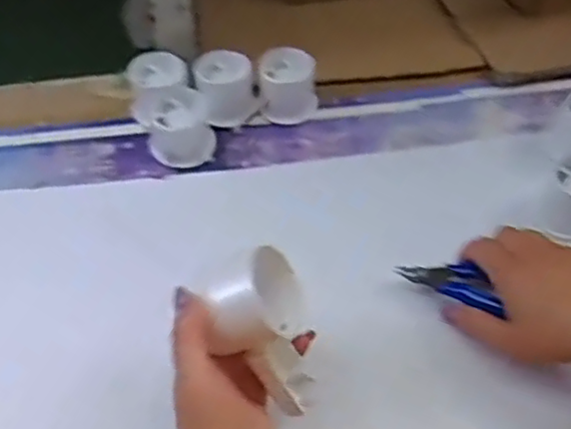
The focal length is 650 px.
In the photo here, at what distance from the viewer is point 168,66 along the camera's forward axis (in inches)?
25.06

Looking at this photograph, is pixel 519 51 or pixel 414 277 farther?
pixel 519 51

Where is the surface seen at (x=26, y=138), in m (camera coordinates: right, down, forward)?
(-0.249, -0.073, 0.631)

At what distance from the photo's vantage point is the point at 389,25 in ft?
2.53

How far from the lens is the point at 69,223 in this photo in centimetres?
56.4

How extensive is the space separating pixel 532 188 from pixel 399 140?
128mm

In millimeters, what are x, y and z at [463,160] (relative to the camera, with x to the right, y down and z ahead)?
(168, -51, 616)

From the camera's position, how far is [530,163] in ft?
1.98

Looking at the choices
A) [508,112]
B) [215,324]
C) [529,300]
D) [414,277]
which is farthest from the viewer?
[508,112]

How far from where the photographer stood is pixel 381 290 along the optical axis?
0.53m

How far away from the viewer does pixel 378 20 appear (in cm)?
77.3

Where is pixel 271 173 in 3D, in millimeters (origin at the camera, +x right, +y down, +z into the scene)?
(-13, -38, 610)

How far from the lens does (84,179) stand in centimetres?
60.0

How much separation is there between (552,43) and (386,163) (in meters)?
0.28

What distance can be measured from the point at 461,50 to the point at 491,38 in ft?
0.11

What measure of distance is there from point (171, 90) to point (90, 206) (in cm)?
12.7

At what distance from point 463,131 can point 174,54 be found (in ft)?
0.94

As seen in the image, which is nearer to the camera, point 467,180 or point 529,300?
point 529,300

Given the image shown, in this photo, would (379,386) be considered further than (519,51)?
No

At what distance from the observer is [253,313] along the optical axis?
364mm

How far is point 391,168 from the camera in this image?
613 mm

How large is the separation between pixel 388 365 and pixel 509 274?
4.58 inches

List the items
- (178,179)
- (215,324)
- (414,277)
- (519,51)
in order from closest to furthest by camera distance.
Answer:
1. (215,324)
2. (414,277)
3. (178,179)
4. (519,51)
